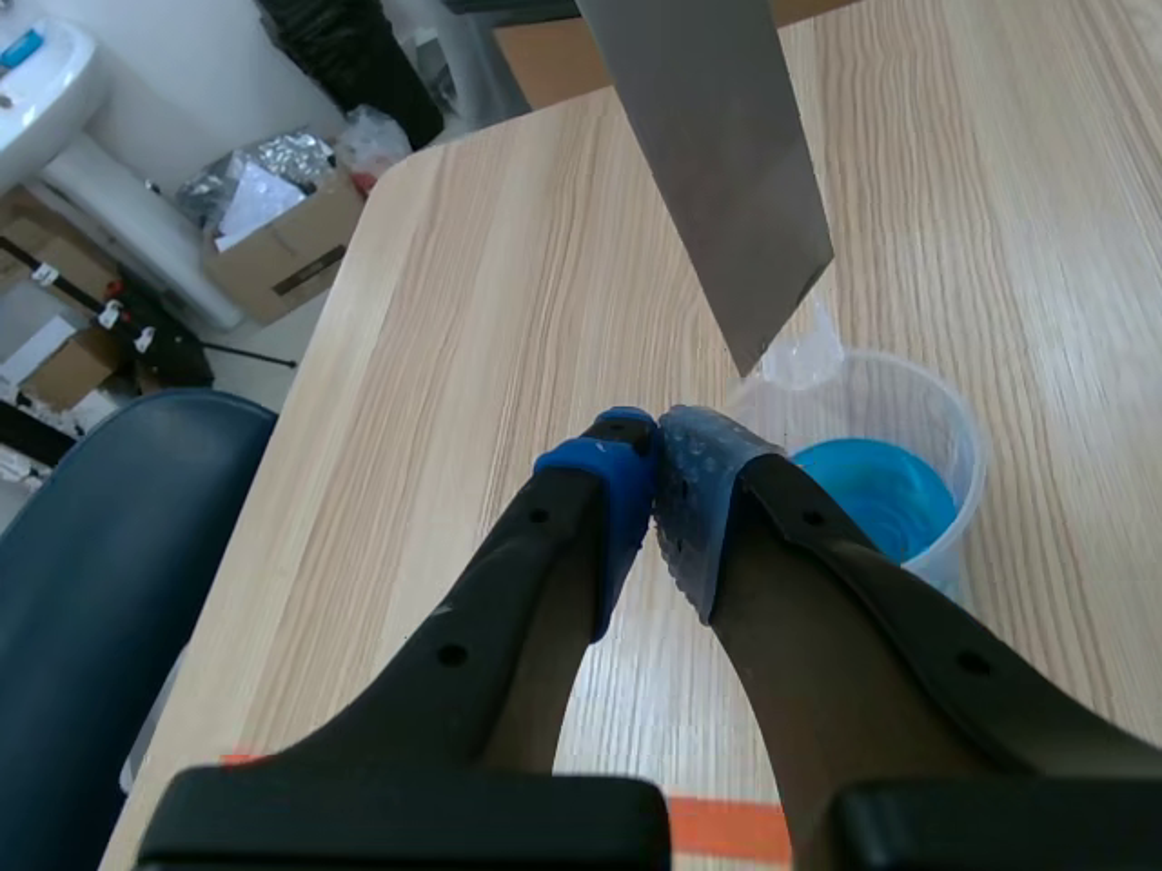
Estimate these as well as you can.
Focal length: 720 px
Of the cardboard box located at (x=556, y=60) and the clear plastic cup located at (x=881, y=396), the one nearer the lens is the clear plastic cup.
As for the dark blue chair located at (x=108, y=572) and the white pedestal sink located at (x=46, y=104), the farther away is the white pedestal sink.
